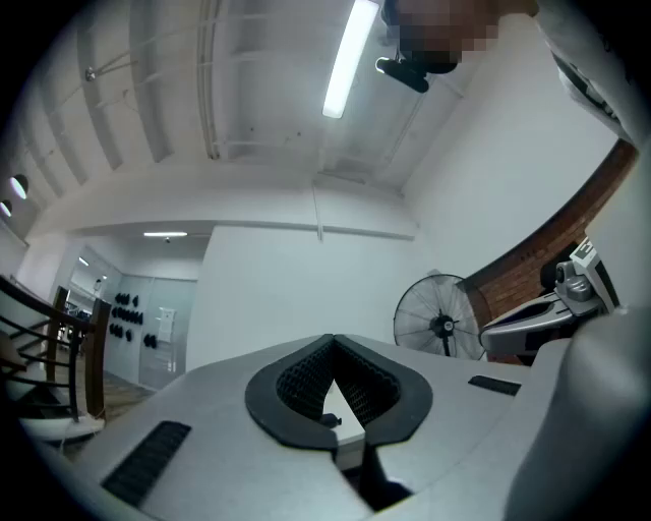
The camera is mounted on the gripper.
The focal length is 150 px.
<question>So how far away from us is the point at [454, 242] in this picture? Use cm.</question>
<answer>141.5</answer>
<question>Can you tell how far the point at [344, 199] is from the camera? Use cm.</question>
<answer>188.4</answer>
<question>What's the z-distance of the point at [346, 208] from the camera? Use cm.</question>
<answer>180.3</answer>
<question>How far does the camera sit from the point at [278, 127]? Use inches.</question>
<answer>65.2</answer>
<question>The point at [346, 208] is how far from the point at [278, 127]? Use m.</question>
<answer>1.494</answer>
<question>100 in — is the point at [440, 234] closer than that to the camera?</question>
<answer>Yes</answer>
